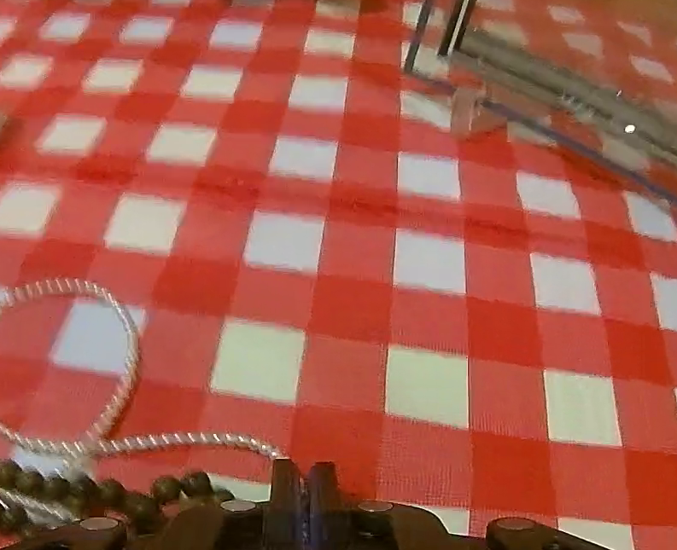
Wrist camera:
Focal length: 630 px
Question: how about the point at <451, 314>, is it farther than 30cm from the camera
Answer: Nope.

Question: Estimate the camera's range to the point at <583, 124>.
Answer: 28.4cm.

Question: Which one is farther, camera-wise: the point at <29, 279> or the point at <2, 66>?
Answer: The point at <2, 66>.

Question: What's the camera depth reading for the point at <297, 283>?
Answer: 22.7cm.

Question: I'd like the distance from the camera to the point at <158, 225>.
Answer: 24.1cm.

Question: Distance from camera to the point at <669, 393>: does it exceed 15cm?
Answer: Yep.

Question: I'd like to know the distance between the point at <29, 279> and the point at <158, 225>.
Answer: 5.4cm.

